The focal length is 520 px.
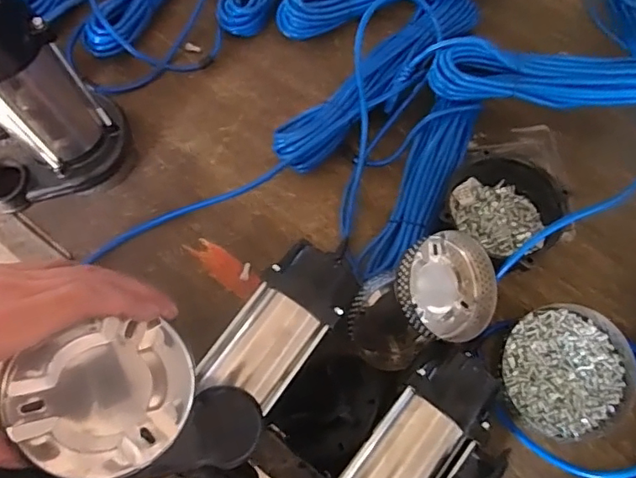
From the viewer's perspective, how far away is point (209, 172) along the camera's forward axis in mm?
661

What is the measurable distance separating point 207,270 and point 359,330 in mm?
193

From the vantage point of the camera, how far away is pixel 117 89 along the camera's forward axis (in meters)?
0.707

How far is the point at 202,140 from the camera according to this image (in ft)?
2.228

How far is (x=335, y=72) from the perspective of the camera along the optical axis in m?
0.711

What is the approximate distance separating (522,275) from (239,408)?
1.207ft

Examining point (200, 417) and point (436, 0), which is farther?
point (436, 0)

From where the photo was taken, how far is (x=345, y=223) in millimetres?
619

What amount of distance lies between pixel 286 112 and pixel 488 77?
26.1 cm

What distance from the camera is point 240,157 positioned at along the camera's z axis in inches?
26.30

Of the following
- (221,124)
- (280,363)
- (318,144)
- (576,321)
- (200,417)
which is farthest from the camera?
(221,124)

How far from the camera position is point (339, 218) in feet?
2.038

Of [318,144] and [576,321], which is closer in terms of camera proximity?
[576,321]

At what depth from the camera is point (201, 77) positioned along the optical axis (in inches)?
27.97

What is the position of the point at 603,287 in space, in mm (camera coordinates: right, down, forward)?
(332, 56, 588)

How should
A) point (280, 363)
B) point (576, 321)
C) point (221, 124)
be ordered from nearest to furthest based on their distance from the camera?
1. point (280, 363)
2. point (576, 321)
3. point (221, 124)

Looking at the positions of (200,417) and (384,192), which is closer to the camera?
(200,417)

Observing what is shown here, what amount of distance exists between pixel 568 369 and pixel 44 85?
1.943 ft

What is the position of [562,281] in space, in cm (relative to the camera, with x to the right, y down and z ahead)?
(28.3, 4.9, 58.9)

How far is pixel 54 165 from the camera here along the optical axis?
0.589 m

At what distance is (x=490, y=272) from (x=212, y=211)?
1.088ft

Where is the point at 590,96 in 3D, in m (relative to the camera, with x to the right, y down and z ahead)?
(0.315, -0.165, 0.587)

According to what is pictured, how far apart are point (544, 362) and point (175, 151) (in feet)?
1.645
